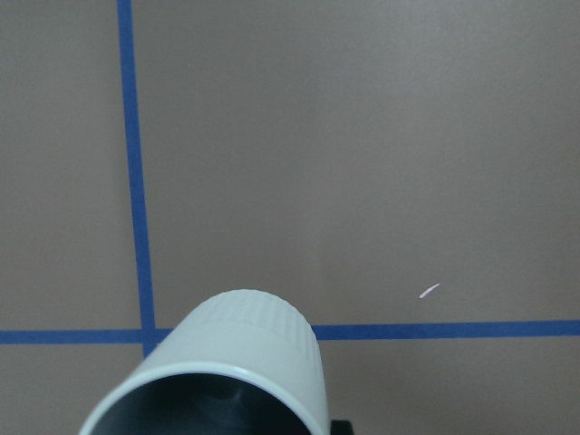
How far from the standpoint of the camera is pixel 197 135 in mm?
282

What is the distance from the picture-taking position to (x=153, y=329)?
0.29 meters

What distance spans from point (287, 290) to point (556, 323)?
171 millimetres

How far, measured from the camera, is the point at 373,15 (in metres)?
0.27

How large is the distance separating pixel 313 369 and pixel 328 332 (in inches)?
4.96

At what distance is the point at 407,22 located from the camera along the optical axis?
26.7cm

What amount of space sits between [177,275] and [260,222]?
68 mm

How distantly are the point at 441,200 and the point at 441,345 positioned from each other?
9.3 cm

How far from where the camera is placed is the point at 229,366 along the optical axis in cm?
12.7

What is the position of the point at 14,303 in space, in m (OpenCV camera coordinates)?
(-0.197, 0.062, 0.298)

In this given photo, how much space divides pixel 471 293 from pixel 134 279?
0.22 m

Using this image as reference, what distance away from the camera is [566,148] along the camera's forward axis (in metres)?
0.26

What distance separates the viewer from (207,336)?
0.14 m

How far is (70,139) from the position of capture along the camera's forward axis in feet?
0.95

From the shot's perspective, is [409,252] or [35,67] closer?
[409,252]

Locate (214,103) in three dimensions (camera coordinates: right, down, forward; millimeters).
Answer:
(-51, -75, 280)

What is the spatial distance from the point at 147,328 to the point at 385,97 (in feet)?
0.73

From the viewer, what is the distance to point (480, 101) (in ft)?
0.86

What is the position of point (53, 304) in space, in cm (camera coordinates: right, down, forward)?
(-16.8, 6.2, 29.6)

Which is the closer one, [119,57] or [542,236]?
[542,236]
